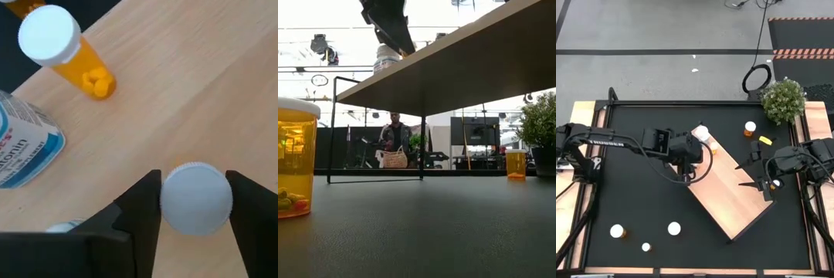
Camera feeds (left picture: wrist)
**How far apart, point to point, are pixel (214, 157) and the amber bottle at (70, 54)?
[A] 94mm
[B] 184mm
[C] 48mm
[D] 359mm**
A

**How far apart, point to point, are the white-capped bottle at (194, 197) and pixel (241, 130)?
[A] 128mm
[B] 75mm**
B

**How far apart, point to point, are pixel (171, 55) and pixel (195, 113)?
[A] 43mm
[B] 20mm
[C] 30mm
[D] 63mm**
A

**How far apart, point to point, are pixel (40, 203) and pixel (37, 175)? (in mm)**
18mm.

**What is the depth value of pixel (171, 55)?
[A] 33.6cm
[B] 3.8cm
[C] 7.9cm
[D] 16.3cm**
D

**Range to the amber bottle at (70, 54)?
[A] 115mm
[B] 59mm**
A

